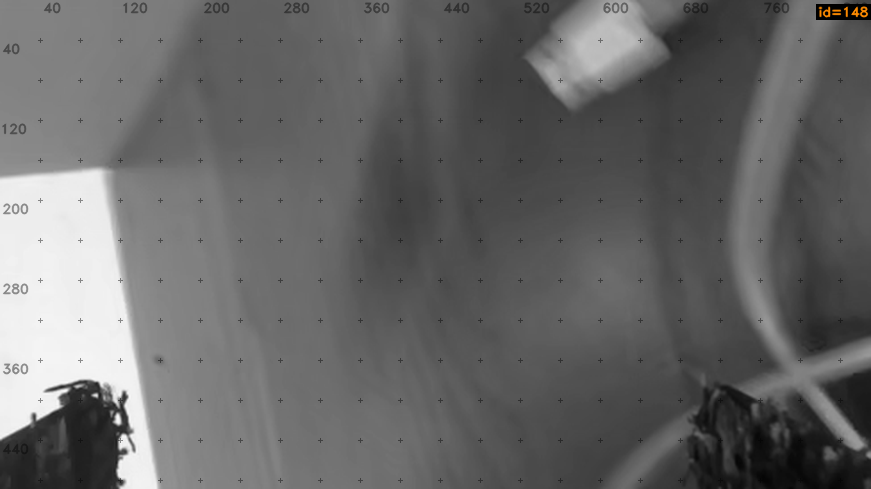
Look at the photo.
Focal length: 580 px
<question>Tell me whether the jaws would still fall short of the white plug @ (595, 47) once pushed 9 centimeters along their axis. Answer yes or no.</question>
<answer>No.</answer>
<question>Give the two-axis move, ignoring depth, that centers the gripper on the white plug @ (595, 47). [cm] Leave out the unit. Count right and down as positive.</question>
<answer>(4.3, -5.6)</answer>
